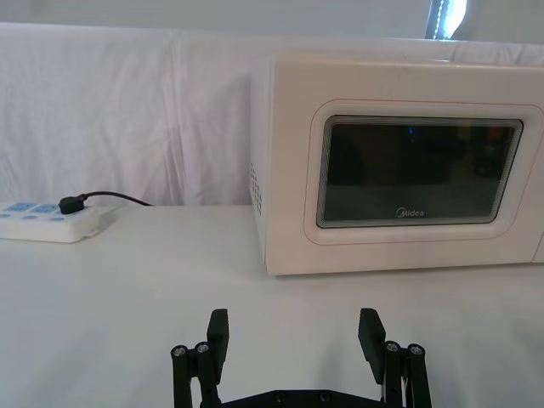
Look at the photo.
Camera-to-point at (66, 315) range (millimeters)? A rough figure will do. Digits only. 335
Camera-to-point at (490, 51) range (millimeters)? A rough figure will do. Digits only. 656
Camera-to-point at (142, 256) range (millimeters)? A rough figure will do. Digits only. 449
Camera-to-point at (240, 171) range (millimeters)? A rough figure will do. Digits only. 678
Camera-to-point at (250, 85) range (millimeters)? A rough figure will do. Digits only. 623
Camera-to-point at (78, 85) range (millimeters)? A rough figure will do. Digits only. 591
